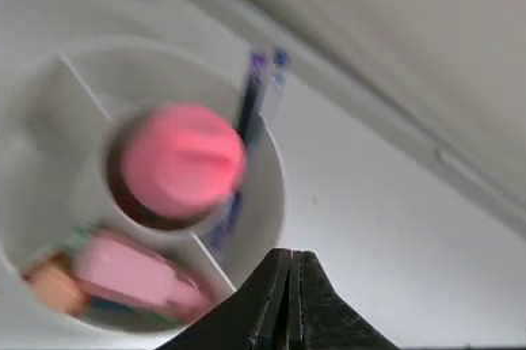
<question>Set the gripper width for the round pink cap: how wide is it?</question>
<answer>1.7 inches</answer>
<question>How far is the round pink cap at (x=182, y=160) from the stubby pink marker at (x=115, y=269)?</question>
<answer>2.4 inches</answer>
